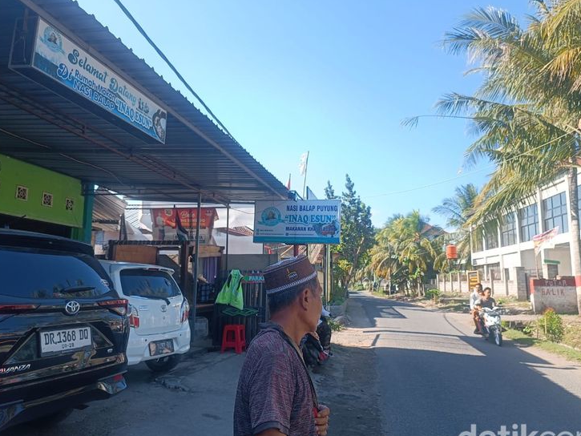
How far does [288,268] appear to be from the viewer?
211 centimetres

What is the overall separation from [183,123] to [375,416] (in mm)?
4669

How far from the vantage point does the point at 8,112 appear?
21.9 feet

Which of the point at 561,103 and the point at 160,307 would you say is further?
the point at 561,103

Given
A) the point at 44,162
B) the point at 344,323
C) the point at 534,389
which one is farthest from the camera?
the point at 344,323

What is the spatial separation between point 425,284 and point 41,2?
49064mm

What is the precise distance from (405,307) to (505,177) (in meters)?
17.0

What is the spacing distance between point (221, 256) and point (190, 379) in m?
5.69

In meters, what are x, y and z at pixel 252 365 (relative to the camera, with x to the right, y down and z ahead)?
(-0.14, 0.55, 1.84)

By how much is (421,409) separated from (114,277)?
4.57 metres

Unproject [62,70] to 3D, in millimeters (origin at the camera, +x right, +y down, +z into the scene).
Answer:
(-2057, -1336, 4347)

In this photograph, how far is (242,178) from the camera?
10.1 m

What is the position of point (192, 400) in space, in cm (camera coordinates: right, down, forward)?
(-129, 240, 640)

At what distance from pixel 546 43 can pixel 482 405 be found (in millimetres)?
9919

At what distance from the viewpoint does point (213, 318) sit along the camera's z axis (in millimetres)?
10550

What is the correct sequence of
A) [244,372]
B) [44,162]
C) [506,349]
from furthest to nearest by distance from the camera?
[506,349] → [44,162] → [244,372]

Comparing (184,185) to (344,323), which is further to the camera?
(344,323)

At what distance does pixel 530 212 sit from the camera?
115 feet

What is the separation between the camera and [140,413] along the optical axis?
5643mm

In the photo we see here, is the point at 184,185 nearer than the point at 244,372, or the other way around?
the point at 244,372

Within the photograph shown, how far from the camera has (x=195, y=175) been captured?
989 centimetres

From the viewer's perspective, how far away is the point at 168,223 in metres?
13.6

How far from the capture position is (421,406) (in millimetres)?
6906
